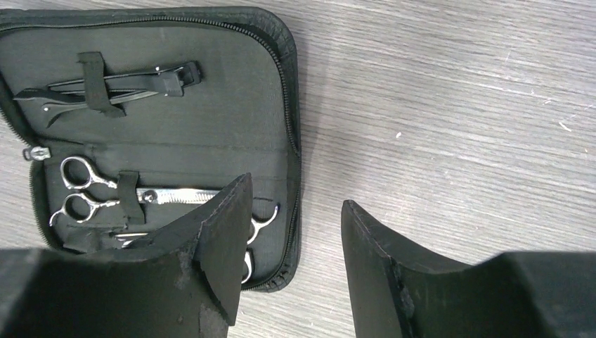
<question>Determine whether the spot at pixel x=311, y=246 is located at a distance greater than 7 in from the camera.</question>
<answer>Yes</answer>
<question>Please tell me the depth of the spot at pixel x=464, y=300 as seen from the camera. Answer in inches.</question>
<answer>1.7 in</answer>
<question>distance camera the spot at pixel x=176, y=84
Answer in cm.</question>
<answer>16.4 cm</answer>
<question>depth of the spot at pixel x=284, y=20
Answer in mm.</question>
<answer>195 mm</answer>
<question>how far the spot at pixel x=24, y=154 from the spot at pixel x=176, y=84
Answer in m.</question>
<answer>0.177 m</answer>
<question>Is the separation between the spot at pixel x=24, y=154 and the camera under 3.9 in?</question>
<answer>No</answer>
